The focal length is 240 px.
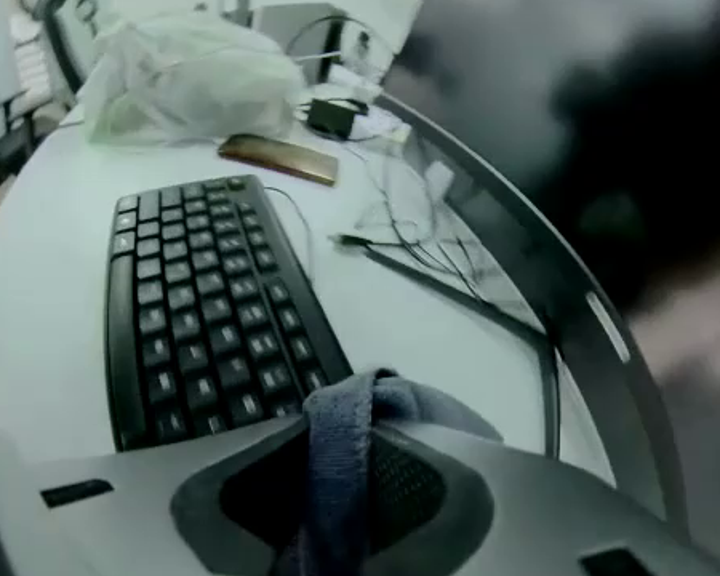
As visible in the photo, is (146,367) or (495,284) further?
(495,284)

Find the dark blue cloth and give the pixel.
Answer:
[333,536]

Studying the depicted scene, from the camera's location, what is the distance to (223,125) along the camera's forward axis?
25.9cm

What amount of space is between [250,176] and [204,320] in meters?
0.157

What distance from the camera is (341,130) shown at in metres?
0.389

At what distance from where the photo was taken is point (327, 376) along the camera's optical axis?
126mm

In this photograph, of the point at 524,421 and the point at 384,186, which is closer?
the point at 524,421

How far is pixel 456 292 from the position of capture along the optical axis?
9.23 inches

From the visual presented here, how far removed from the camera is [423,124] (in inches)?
8.42

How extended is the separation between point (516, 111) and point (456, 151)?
61 mm

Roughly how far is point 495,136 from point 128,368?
0.293m

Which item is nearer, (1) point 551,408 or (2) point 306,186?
(1) point 551,408

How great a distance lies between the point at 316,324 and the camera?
14.3 cm

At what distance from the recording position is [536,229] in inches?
6.36

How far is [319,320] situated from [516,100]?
0.222 metres

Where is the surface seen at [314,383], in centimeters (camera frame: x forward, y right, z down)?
(12.1, -2.4, 5.1)

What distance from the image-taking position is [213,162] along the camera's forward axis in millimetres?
243

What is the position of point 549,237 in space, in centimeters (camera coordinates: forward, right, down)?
(15.5, 14.1, -3.8)
